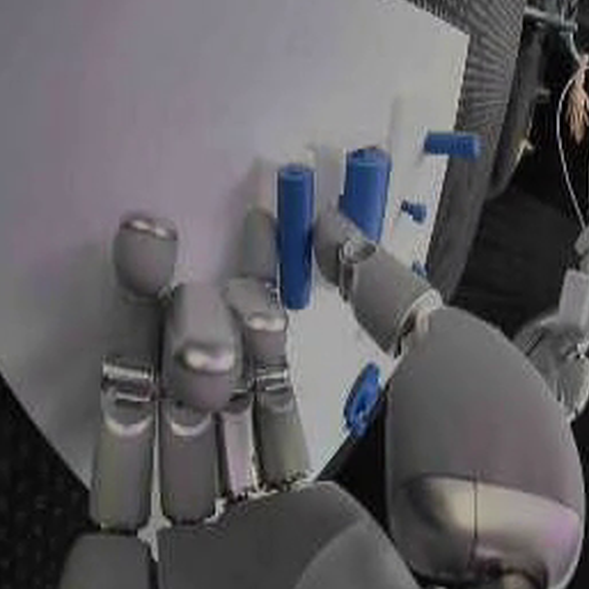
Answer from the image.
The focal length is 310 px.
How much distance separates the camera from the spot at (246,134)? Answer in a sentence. The spot at (246,134) sits about 11.6 cm away.
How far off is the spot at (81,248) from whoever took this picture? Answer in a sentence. The depth is 8.4 cm.
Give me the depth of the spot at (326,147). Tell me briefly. Somewhere near 15.2 cm.
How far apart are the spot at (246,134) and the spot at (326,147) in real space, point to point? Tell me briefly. Around 5.2 cm.
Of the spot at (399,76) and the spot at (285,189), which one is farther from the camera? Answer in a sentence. The spot at (399,76) sits farther back.
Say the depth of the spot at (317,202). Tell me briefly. Roughly 16.1 cm.
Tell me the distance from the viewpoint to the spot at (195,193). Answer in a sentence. It's 11.0 cm away.
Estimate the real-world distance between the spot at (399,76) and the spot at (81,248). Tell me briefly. Straight line: 19.3 cm.
